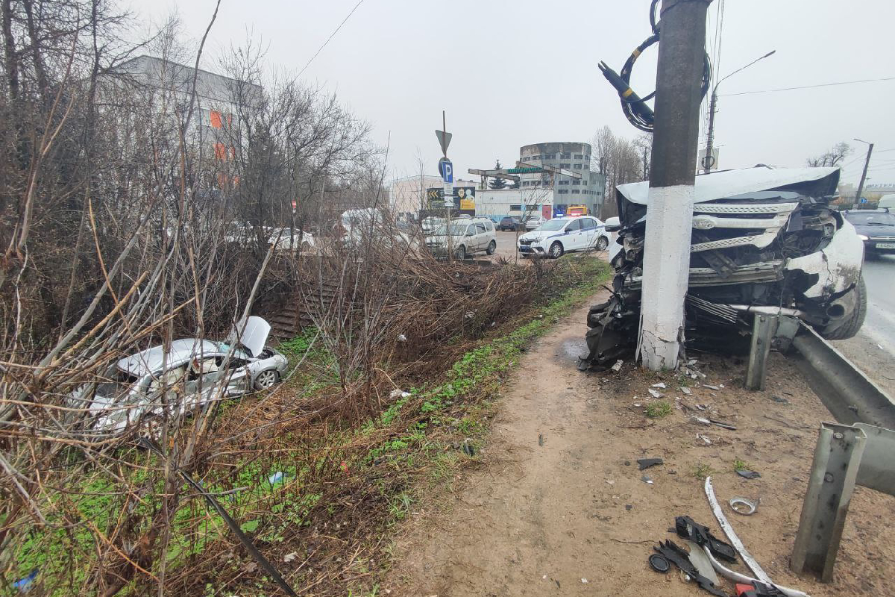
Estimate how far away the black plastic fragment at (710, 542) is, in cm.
252.3
